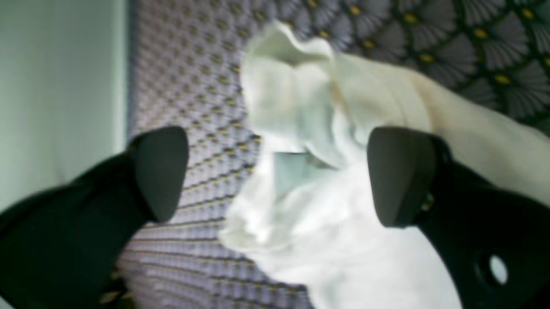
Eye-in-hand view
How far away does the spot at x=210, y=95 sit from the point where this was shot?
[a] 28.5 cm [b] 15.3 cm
[a] 28.5 cm
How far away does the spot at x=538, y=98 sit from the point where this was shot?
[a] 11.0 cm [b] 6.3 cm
[a] 11.0 cm
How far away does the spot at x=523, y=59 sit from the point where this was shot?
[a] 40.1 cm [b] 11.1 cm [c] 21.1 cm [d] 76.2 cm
[b] 11.1 cm
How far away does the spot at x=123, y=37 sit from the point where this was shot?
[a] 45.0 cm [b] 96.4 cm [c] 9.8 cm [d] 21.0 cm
[a] 45.0 cm
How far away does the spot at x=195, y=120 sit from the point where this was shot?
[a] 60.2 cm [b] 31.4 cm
[b] 31.4 cm
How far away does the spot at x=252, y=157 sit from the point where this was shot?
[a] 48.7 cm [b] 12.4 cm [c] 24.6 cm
[c] 24.6 cm
